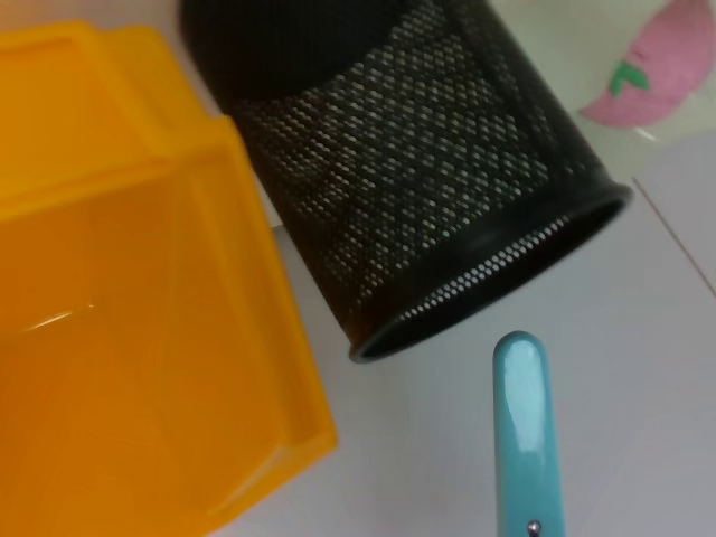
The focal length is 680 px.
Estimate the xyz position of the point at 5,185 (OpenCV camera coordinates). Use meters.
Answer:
(-0.060, -0.014, 0.114)

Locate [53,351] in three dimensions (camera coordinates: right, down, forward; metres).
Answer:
(-0.136, 0.036, 0.298)

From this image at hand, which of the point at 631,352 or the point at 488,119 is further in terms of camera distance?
the point at 631,352

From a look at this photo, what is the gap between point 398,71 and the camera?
14.8 cm

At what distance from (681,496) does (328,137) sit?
31.6 cm

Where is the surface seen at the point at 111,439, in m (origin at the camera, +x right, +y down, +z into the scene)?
(-0.109, 0.072, 0.292)

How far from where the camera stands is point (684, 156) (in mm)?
476

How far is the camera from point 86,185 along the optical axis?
0.396 ft

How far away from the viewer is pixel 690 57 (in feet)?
0.876

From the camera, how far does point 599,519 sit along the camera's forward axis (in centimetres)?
35.0

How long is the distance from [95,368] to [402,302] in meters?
0.207

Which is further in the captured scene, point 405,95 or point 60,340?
point 60,340

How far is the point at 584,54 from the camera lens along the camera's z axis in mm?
233

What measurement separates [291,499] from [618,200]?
217 mm

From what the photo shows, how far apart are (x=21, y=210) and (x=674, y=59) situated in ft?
0.798

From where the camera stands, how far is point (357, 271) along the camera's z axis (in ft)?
0.500

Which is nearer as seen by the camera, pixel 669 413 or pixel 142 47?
pixel 142 47

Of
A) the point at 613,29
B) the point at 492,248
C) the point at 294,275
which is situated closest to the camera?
the point at 492,248

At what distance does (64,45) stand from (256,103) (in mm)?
50

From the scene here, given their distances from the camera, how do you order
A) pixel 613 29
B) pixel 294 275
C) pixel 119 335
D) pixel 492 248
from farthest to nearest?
pixel 294 275, pixel 119 335, pixel 613 29, pixel 492 248

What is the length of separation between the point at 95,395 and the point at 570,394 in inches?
9.56

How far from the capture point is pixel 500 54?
159 mm

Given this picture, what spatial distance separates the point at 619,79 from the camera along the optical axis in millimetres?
275
